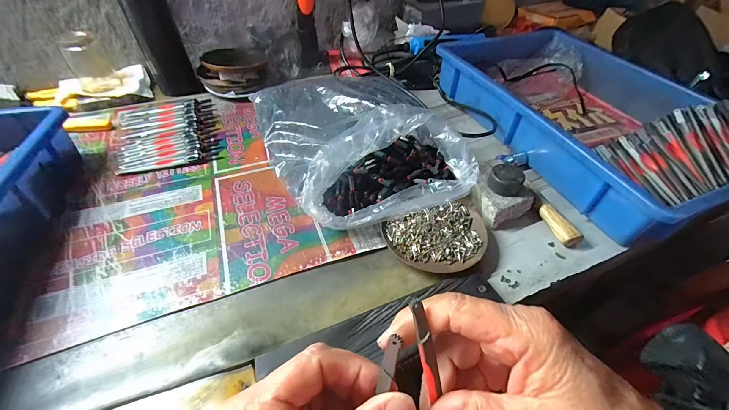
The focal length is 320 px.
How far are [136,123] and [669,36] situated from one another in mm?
918

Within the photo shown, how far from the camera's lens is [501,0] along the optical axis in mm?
674

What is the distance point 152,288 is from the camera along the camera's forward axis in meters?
0.31

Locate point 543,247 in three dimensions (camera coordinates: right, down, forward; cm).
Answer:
(20.7, 4.9, 36.9)

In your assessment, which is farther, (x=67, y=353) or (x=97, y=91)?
(x=97, y=91)

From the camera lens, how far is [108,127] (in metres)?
0.49

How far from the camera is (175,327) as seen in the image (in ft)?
0.95

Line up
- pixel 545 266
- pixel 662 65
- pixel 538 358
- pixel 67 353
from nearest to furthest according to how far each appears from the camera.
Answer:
pixel 538 358 < pixel 67 353 < pixel 545 266 < pixel 662 65

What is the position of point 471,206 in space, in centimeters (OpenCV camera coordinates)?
(12.9, 0.1, 38.6)

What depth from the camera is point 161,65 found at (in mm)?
530

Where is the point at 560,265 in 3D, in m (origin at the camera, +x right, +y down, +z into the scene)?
(0.214, 0.066, 0.350)

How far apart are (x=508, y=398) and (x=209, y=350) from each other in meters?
0.23

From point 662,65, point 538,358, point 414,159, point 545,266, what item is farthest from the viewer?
point 662,65

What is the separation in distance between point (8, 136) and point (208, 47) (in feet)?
1.10

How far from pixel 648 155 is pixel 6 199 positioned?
0.71m

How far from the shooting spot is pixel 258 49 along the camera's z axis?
2.057 feet

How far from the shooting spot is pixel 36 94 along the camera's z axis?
53.9cm

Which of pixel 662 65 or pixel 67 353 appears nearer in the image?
pixel 67 353

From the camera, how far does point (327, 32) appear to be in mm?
673

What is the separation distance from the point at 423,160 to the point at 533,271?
7.31 inches

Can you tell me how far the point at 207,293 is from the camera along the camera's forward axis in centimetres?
31.1

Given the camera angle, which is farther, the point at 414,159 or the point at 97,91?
the point at 97,91

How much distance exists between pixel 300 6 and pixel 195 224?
17.12 inches
